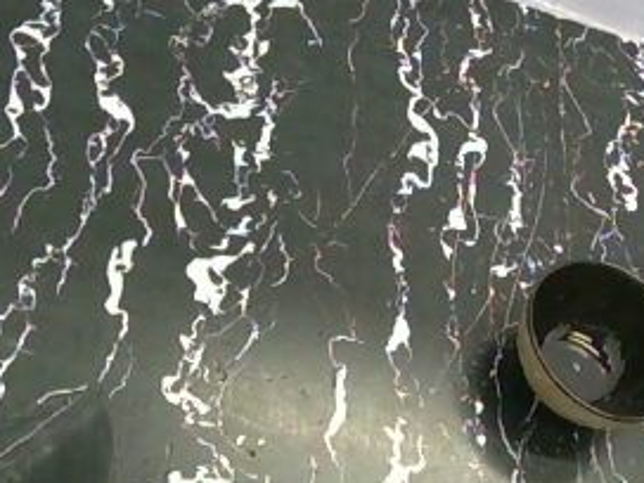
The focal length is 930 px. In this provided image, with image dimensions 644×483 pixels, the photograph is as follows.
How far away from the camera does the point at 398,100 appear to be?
704 millimetres

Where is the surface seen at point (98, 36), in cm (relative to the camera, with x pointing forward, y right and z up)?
(65.9, -15.3, 14.0)

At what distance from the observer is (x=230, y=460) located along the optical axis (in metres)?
0.518

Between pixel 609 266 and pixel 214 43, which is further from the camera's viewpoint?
pixel 214 43

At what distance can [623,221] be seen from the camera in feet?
2.299

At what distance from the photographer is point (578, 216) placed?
0.691 metres

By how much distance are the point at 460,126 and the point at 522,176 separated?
0.198 ft

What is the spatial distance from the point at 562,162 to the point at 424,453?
11.06 inches

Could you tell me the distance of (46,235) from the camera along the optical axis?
1.852ft

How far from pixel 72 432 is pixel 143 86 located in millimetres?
536

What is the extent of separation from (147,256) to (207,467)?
0.138 meters

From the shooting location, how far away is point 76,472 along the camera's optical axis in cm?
13.6

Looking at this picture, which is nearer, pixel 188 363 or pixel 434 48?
pixel 188 363

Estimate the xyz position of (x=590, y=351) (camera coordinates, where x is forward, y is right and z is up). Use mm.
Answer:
(609, 181, -74)

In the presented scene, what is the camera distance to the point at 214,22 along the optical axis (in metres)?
0.697

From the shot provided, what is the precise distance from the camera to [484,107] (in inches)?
28.58

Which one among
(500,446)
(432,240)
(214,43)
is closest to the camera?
(500,446)

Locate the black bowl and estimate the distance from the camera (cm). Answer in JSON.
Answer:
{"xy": [597, 344], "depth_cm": 60.6}
